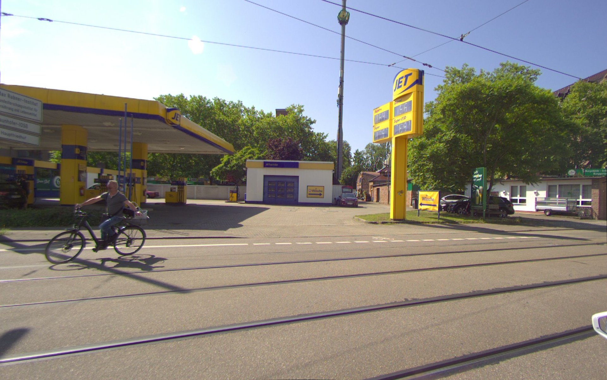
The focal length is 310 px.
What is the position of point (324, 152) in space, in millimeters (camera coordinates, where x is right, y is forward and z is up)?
(3322, 56530, 6925)

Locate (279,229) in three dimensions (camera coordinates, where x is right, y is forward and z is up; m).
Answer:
(-1.08, 12.61, -1.44)

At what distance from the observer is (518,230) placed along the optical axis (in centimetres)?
1468

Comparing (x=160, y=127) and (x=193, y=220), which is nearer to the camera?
(x=193, y=220)

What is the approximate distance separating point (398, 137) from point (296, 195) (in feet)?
56.9

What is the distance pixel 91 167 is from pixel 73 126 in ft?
81.4

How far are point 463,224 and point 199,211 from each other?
15.1m

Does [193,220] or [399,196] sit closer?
[193,220]

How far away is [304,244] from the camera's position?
893 centimetres

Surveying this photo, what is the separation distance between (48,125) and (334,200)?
26468 millimetres

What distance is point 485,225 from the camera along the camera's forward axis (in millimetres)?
16420

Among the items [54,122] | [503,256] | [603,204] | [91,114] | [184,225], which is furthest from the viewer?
[603,204]

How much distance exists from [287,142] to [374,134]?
2842 cm

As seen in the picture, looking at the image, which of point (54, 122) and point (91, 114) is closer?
point (91, 114)

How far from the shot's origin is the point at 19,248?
7415 millimetres

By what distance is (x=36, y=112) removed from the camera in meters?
11.0

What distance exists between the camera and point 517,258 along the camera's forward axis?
761 cm

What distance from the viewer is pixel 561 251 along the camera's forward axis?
357 inches

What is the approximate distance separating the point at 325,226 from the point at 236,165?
102 feet

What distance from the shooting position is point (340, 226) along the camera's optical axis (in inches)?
559

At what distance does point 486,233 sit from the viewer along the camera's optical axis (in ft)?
42.9

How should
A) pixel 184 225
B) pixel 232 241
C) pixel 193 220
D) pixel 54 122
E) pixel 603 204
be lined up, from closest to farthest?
pixel 232 241 → pixel 184 225 → pixel 193 220 → pixel 54 122 → pixel 603 204

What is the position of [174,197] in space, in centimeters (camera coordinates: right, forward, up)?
(-1044, 2487, -36)
